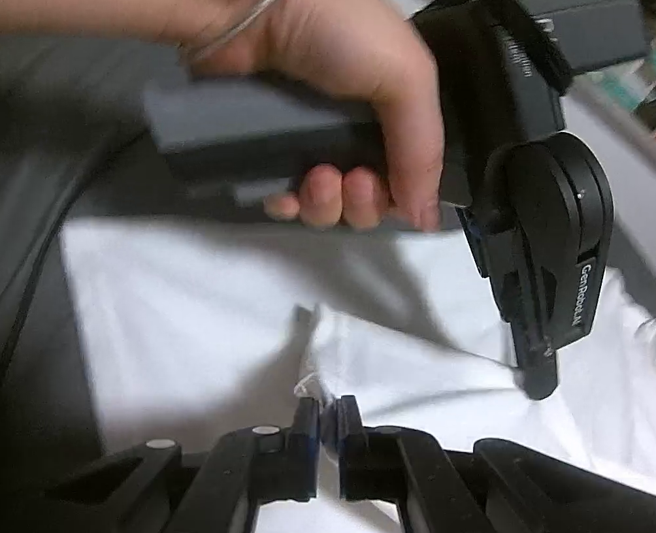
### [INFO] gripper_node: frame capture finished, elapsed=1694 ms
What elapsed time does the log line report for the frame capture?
The log line reports an elapsed time of 1694 ms.

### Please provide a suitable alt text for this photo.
A hand operates a black handheld gripper over white fabric on a dark surface, while a second pair of black jaws pinches the fabric in the foreground.

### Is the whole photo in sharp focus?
No, parts of the photo are blurred, including the hand and the handle it is gripping.

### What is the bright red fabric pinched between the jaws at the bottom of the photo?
The fabric pinched between those jaws is white, not bright red.

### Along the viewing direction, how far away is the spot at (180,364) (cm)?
About 18.3 cm.

